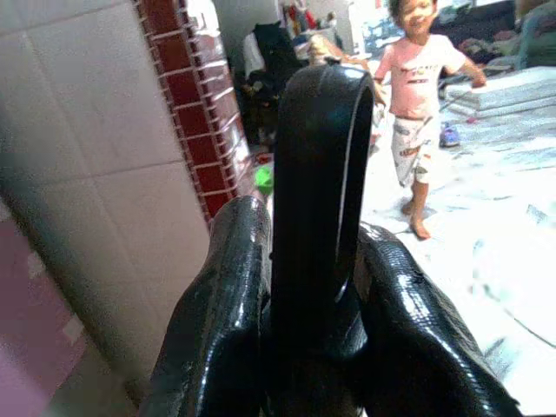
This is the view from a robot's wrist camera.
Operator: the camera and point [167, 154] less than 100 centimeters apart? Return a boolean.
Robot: true
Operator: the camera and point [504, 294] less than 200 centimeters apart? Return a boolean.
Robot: true
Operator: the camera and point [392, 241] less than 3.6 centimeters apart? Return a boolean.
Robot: false
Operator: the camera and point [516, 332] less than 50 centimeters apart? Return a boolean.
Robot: false
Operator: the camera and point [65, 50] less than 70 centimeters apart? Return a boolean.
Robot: true
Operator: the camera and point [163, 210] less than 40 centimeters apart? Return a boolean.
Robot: false
